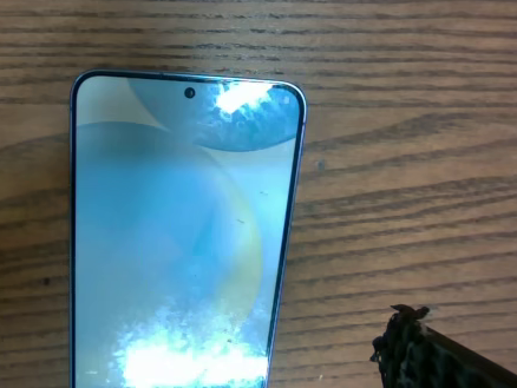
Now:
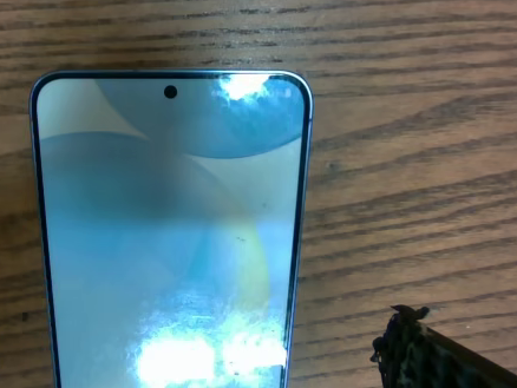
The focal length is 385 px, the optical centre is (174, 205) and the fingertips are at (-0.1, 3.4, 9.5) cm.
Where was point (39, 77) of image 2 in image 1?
[80, 73]
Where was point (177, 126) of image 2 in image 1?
[194, 122]
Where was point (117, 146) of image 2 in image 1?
[142, 135]
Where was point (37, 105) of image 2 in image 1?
[77, 97]
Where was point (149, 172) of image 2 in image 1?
[167, 160]
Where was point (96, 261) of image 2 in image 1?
[116, 235]
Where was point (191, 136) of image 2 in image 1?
[205, 130]
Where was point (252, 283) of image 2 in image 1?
[248, 262]
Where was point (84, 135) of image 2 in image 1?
[114, 124]
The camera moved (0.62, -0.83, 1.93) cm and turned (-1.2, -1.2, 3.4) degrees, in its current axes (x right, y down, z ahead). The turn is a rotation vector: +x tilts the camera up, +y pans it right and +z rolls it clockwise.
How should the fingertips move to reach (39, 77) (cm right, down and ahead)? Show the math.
Same point in image 1: (80, 73)
Lens distortion: small
Without the rotation = (80, 73) rotated by (1.2, 1.2, -3.4) degrees = (80, 70)
Shift in x = 80 - 39 = 41 px
Pixels from centre = 80 - 174 = -94 px
Depth = (focal length * move right - pixels from centre * move ahead) / shift = (385 * 0.62 - (-94) * 1.93) / 41 = (238.7 - (-181.42)) / 41 = 420.12 / 41 = 10.2 cm
Right of the camera = (x - centre x) * depth / focal length = (39 - 174) * 10.2 / 385 = -3.6 cm
Down from the camera = (y - centre y) * depth / focal length = (77 - 205) * 10.2 / 385 = -3.4 cm
From the fingertips = (right, down, depth) - fingertips = (-3.6, -3.4, 10.2) - (-0.1, 3.4, 9.5) = (-3.5, -6.8, 0.7) cm
If I closed now, would that point be between the fingertips? no
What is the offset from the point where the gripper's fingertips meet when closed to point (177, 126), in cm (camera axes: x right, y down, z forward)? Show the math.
Same point in image 1: (194, 122)
Lens distortion: small
Without the rotation = (194, 122) rotated by (1.2, 1.2, -3.4) degrees = (197, 112)
Shift in x = 197 - 177 = 20 px
Pixels from centre = 197 - 174 = 23 px
Depth = (focal length * move right - pixels from centre * move ahead) / shift = (385 * 0.62 - 23 * 1.93) / 20 = (238.7 - 44.39) / 20 = 194.31 / 20 = 9.7 cm
Right of the camera = (x - centre x) * depth / focal length = (177 - 174) * 9.7 / 385 = 0.1 cm
Down from the camera = (y - centre y) * depth / focal length = (126 - 205) * 9.7 / 385 = -2.0 cm
From the fingertips = (right, down, depth) - fingertips = (0.1, -2.0, 9.7) - (-0.1, 3.4, 9.5) = (0.2, -5.4, 0.2) cm
If I closed now, would that point be between the fingertips? no
